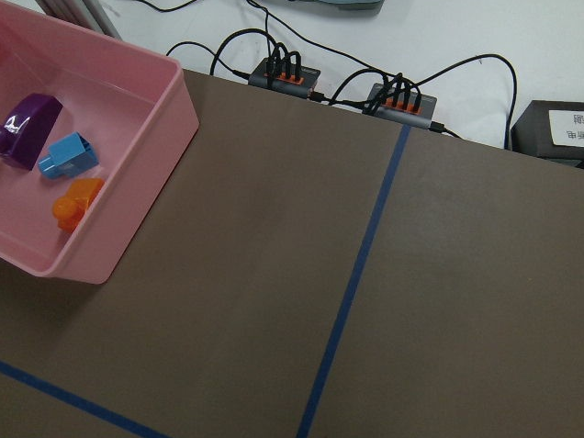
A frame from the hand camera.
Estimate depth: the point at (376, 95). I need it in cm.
54.6 cm
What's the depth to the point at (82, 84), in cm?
55.3 cm
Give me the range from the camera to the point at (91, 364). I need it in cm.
43.4 cm
